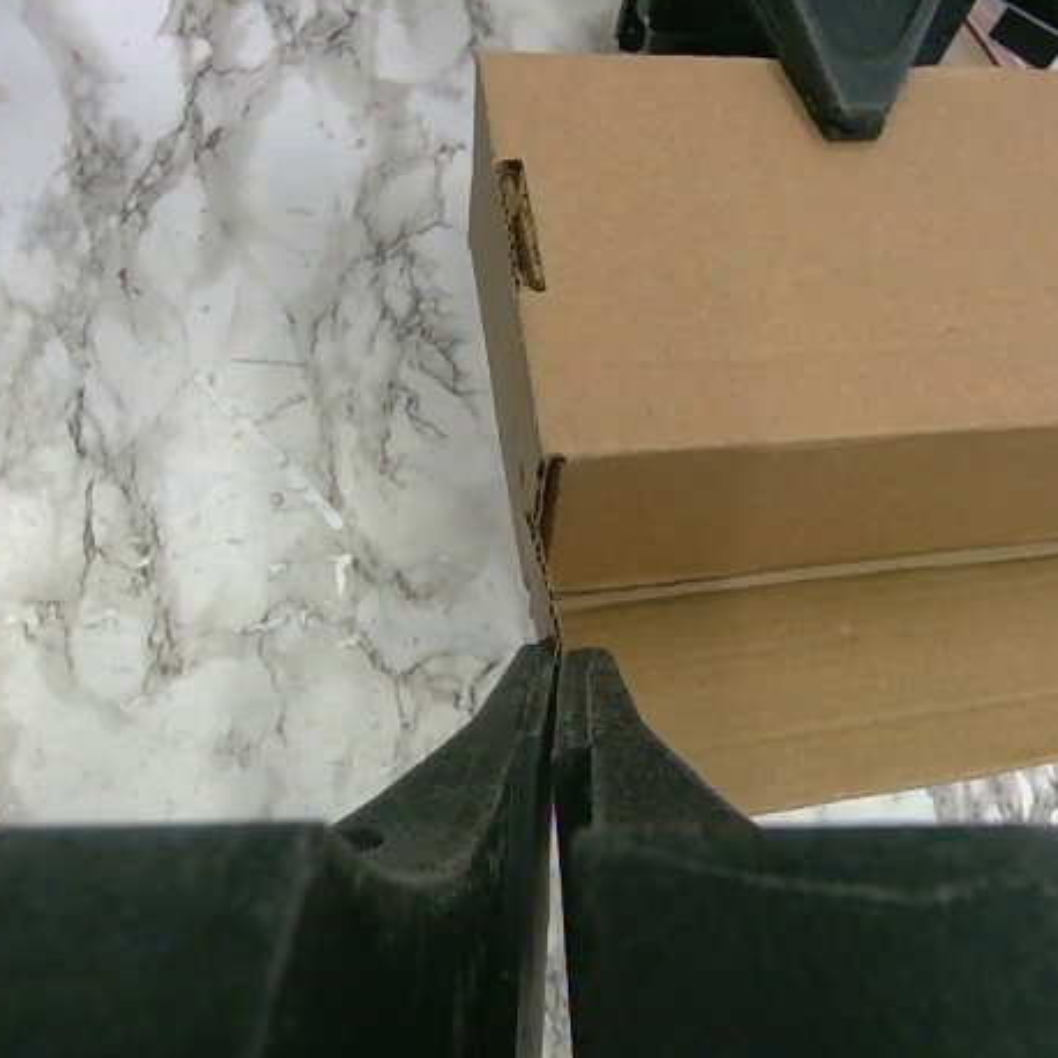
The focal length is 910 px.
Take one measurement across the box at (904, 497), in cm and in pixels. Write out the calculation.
True size ≈ 13.8 cm
Edges: (904, 88), (904, 786)
Size in pixels = 786 - 88 = 698 px
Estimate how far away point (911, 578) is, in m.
0.190
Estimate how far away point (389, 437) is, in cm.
41.4
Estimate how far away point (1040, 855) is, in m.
0.034
